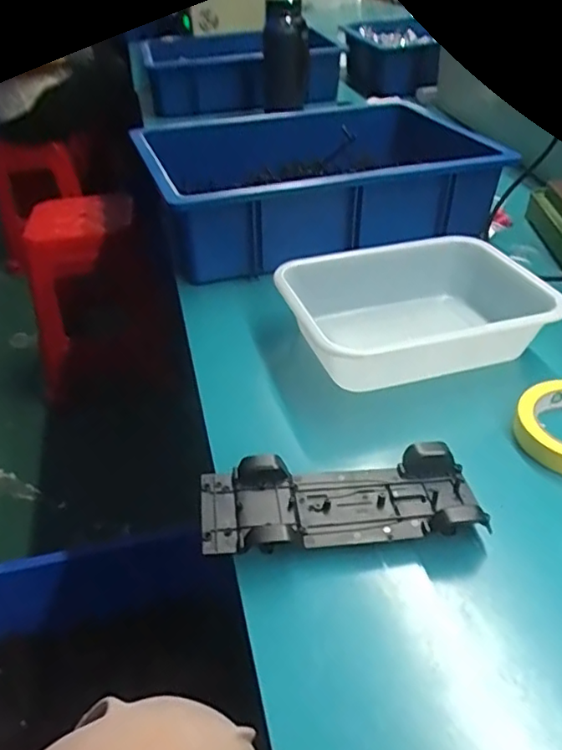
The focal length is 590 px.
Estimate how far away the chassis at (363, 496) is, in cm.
41.9
